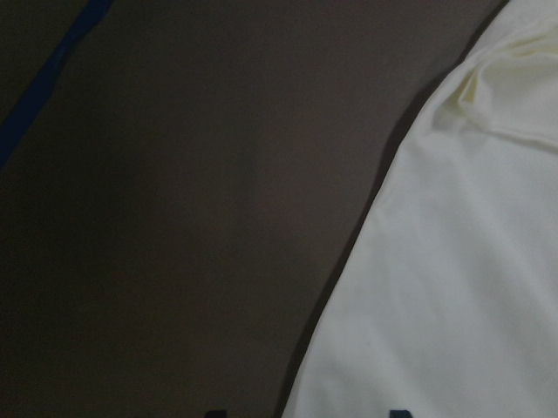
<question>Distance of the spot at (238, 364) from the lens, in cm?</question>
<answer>19.3 centimetres.</answer>
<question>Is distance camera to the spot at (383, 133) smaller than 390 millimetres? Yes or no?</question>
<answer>Yes.</answer>
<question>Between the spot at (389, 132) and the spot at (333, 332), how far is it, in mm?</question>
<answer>111 millimetres.</answer>
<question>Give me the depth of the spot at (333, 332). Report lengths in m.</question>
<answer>0.204 metres.</answer>
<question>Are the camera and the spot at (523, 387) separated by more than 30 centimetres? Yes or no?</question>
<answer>No.</answer>
